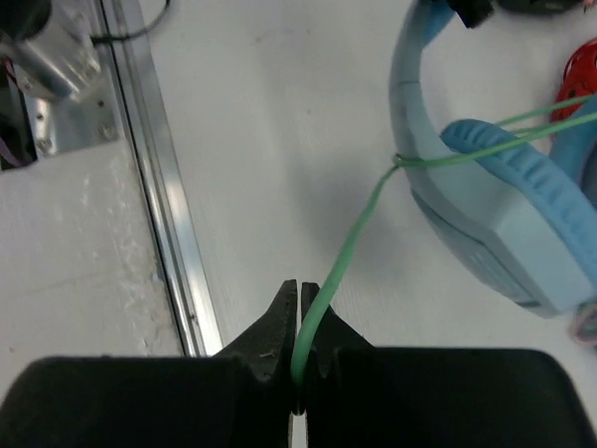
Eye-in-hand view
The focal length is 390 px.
Camera-wise, the spot at pixel (578, 265) or the spot at pixel (223, 441), which is closer?

spot at pixel (223, 441)

Estimate the camera's range to the spot at pixel (160, 242). Answer in cm. Just the number.

38.7

Depth estimate for the spot at pixel (117, 349), please. Answer in cm. Just the number.

37.1

Measure how far the spot at pixel (160, 242) and the spot at pixel (117, 349) are from each other. Answer in cm. Just the number.

10.8

Let me know the depth of the spot at pixel (36, 302). Answer in cm. Just the number.

37.0

